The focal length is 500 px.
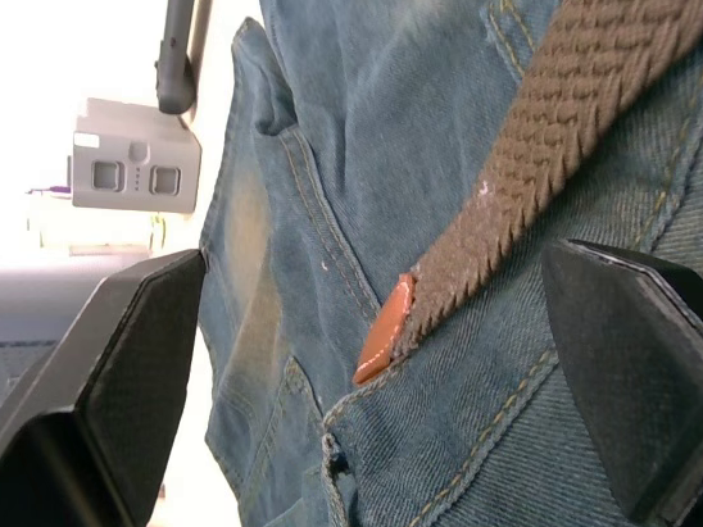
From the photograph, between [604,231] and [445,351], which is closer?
[604,231]

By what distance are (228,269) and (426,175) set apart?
0.26 meters

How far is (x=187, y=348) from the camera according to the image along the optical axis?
3.54 inches

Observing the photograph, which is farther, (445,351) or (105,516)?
(445,351)

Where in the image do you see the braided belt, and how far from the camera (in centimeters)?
[579,107], 9.0 centimeters

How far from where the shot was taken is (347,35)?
188mm

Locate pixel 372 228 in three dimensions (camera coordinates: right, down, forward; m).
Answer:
(0.006, -0.011, 0.163)

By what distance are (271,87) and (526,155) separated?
215 mm

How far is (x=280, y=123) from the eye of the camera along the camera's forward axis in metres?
0.27

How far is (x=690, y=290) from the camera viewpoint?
0.07 m

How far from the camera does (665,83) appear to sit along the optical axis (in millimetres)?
83

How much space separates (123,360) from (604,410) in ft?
0.23

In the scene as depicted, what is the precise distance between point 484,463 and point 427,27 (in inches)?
4.44

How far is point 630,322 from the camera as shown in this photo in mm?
71

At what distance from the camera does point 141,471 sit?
0.229 feet

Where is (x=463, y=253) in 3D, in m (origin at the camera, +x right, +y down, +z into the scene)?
(0.025, -0.002, 0.115)

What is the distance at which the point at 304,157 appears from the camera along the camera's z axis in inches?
8.67

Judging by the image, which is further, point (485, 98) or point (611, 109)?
point (485, 98)

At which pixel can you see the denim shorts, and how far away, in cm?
(361, 132), 16.7 cm
